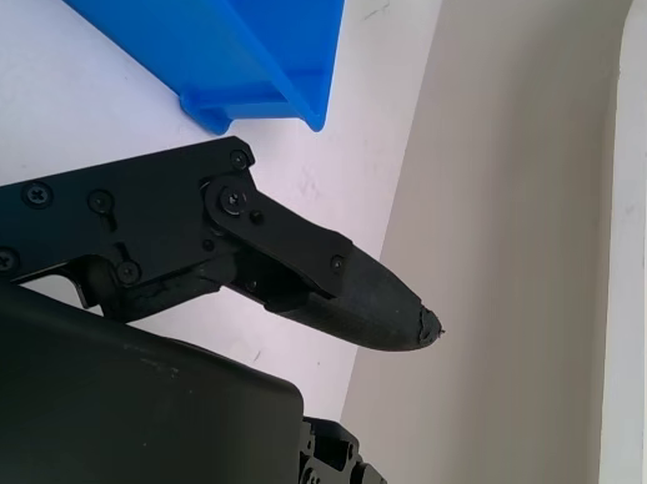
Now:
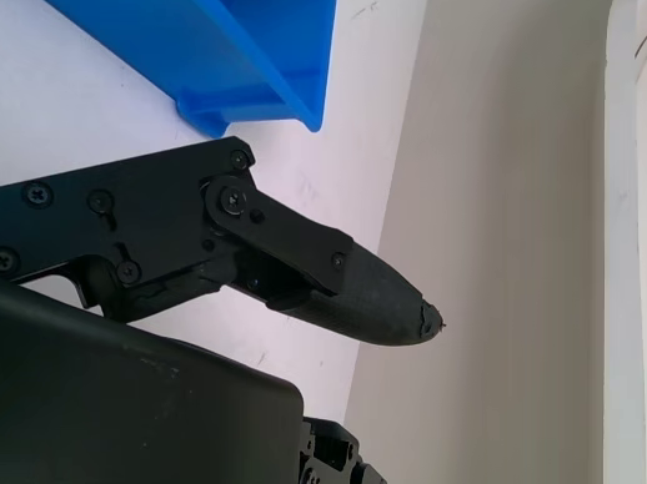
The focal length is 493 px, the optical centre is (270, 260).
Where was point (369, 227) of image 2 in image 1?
[372, 232]
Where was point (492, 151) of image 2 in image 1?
[500, 158]
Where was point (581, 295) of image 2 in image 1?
[583, 307]
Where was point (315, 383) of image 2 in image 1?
[312, 384]
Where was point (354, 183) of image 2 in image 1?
[358, 186]
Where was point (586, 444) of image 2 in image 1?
[582, 458]
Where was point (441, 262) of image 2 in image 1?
[443, 268]
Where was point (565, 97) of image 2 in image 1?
[575, 107]
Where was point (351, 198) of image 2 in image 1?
[355, 201]
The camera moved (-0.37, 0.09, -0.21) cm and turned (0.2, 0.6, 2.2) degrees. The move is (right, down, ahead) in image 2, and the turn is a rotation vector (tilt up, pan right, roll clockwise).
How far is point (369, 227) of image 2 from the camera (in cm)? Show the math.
Same point in image 1: (372, 232)
Lens distortion: small
Corrected for the turn = (372, 232) rotated by (-0.2, -0.6, -2.2) degrees = (365, 230)
Shift in x = 365 - 369 = -4 px, too small to triangulate
Depth by eye ≈ 53.2 cm
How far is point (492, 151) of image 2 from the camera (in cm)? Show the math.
Same point in image 1: (500, 158)
Lens distortion: small
Corrected for the turn = (500, 158) rotated by (-0.2, -0.6, -2.2) degrees = (490, 152)
Shift in x = 490 - 492 = -2 px, too small to triangulate
Depth by eye ≈ 53.0 cm
